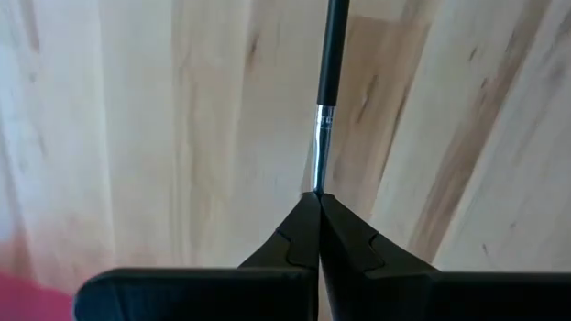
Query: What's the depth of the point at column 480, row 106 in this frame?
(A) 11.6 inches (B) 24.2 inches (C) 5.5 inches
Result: (C)
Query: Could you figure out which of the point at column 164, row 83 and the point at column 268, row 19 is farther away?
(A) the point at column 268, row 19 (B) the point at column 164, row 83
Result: (B)
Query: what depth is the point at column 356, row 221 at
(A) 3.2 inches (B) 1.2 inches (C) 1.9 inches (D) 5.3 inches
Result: (A)
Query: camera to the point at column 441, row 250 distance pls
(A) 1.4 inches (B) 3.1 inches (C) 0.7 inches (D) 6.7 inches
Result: (D)
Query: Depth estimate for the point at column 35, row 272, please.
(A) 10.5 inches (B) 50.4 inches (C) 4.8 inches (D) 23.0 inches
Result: (A)
